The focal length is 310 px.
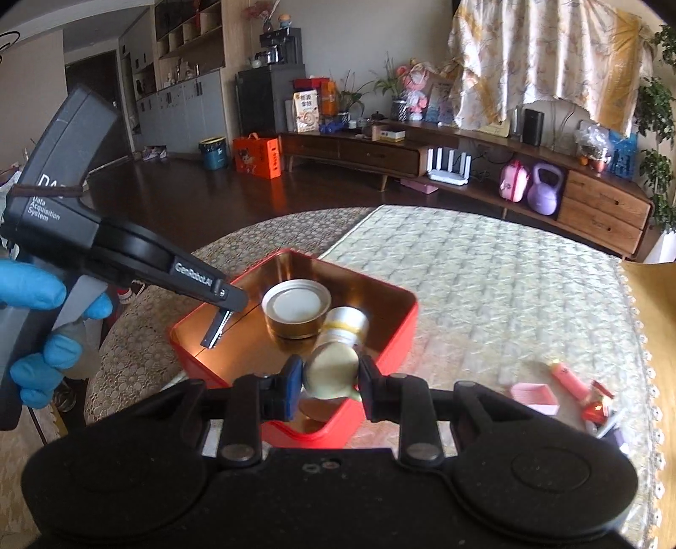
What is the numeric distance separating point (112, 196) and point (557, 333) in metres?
3.583

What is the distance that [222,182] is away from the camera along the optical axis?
2390 millimetres

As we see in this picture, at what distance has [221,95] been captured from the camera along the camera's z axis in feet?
7.796

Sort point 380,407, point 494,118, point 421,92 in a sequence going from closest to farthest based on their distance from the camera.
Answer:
point 380,407
point 494,118
point 421,92

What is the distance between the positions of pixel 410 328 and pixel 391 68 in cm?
209.6

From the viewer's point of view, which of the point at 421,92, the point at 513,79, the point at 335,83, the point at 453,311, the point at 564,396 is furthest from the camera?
the point at 335,83

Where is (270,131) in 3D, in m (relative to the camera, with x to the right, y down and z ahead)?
(-0.488, -1.246, 2.251)

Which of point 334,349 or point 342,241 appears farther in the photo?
point 342,241

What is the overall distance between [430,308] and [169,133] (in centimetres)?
413.1

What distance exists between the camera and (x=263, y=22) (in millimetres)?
1952

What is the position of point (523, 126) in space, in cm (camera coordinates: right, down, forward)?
(109.6, -93.0, 138.1)

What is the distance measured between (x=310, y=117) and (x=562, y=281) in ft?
7.222

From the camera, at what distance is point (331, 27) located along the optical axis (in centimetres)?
176.3

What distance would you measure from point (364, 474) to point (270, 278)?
1.133 feet

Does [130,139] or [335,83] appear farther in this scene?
[130,139]

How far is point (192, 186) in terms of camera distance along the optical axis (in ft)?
7.828

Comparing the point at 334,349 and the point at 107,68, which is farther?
the point at 107,68

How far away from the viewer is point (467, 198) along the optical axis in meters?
1.861

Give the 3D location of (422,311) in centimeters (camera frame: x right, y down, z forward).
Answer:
(11.2, 2.8, 37.8)

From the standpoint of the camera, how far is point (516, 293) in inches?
15.50

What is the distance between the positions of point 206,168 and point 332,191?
1544mm

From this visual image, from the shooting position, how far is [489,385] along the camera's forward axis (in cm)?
28.2

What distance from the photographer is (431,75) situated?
1570mm
